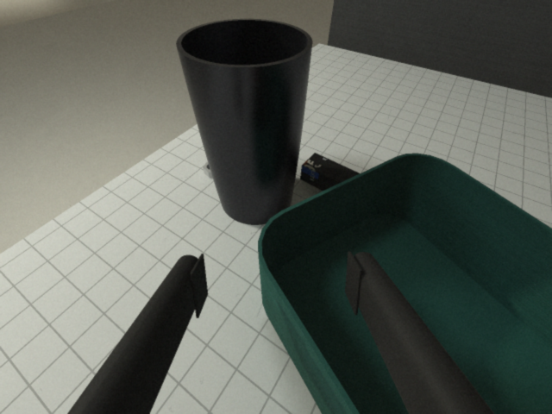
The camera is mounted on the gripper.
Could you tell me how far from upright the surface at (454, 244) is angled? about 0 degrees
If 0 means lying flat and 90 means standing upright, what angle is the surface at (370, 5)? about 90 degrees
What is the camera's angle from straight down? about 39 degrees
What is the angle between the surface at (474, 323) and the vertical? about 90 degrees
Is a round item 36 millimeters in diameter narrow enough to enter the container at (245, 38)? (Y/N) Y
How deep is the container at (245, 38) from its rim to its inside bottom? about 129 millimeters
